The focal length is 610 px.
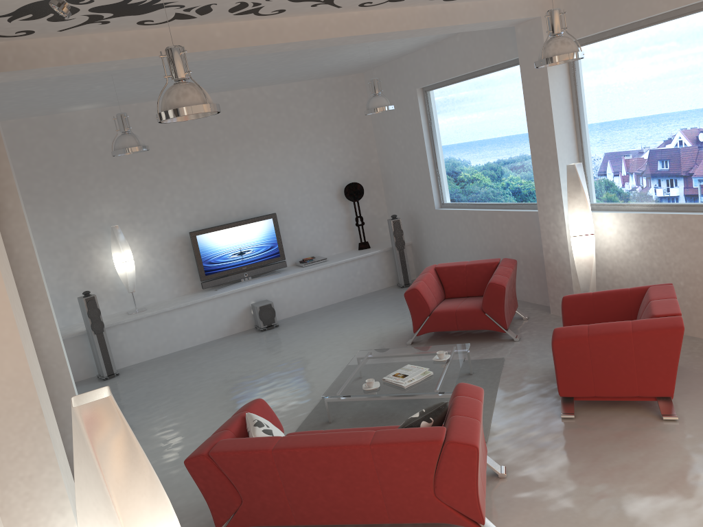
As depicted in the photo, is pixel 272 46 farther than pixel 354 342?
No

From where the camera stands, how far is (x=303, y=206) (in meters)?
9.91

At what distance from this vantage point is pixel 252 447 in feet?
11.9

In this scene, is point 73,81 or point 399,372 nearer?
point 399,372

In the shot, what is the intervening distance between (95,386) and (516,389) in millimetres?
5265

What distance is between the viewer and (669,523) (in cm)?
341

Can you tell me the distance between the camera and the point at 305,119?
9787mm

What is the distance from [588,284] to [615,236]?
583 millimetres

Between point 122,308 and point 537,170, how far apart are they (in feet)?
19.7

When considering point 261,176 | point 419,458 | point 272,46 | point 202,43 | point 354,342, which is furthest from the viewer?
point 261,176

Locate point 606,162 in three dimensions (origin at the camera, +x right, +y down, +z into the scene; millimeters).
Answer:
(2683, -1058, 6404)

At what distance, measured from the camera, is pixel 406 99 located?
9.20 m

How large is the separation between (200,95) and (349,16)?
7.60 ft

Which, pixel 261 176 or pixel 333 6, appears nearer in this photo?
pixel 333 6

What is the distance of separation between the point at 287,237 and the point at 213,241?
1.30 m

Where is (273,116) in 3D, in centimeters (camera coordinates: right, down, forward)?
(-122, -230, 955)

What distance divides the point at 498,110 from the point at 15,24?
5.52 m

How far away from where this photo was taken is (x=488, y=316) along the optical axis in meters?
6.64

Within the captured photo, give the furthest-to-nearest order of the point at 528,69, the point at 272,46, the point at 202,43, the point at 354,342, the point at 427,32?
the point at 354,342, the point at 528,69, the point at 427,32, the point at 272,46, the point at 202,43

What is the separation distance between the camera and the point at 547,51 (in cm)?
479

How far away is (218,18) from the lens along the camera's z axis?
4711 millimetres

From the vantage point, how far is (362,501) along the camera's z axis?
3.57m

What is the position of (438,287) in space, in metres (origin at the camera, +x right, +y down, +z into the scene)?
(1.05, 0.29, 7.33)
